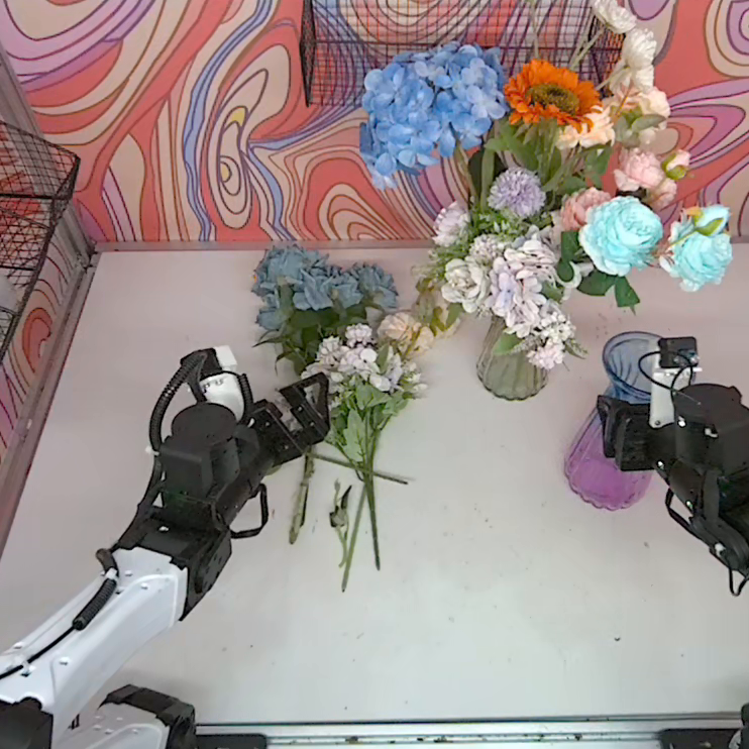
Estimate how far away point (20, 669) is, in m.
0.459
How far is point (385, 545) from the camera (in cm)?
90.8
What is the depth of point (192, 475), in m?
0.631
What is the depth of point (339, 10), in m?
0.996
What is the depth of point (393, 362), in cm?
97.2
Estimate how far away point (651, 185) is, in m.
0.801
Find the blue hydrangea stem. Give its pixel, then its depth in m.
(425, 105), 0.722 m
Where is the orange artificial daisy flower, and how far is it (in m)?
(540, 89), 0.771 m
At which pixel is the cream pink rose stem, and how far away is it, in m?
(630, 115), 0.853 m
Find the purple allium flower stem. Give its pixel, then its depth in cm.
(516, 191), 82.2 cm
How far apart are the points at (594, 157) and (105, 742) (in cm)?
72.4
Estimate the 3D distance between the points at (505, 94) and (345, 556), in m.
0.562
